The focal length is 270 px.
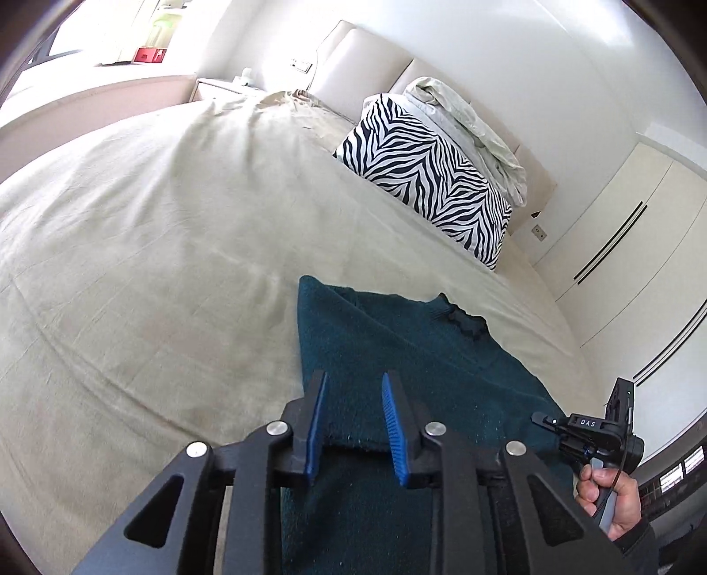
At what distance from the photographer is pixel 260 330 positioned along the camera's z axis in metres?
0.208

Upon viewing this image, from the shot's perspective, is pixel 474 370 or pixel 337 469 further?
pixel 474 370

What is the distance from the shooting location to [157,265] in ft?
0.593

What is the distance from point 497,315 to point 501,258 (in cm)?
56.6

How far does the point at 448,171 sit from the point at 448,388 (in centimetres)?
68.2

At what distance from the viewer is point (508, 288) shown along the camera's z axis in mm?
749

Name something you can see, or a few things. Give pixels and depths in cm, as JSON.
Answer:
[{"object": "cream bedsheet", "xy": [155, 230], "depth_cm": 19.7}, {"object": "zebra-print pillow", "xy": [424, 177], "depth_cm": 70.1}, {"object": "folded duvet", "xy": [469, 120], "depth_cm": 72.9}, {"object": "sweater", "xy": [398, 354], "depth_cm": 27.2}]

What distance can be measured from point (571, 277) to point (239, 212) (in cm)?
252.2

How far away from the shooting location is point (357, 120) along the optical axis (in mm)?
1412

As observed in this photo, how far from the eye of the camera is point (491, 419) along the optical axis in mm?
287

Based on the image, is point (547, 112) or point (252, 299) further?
point (547, 112)

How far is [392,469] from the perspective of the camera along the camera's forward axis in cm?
18.7

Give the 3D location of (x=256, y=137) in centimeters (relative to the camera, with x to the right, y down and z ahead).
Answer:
(-20.6, -36.0, 46.9)

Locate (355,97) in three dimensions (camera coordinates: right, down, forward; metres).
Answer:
(0.013, -1.293, 1.318)

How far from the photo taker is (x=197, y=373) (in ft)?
0.512

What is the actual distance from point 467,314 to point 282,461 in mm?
415

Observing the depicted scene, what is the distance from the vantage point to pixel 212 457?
0.208 ft

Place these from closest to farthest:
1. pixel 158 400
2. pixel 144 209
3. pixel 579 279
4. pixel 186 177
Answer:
pixel 158 400 < pixel 144 209 < pixel 186 177 < pixel 579 279
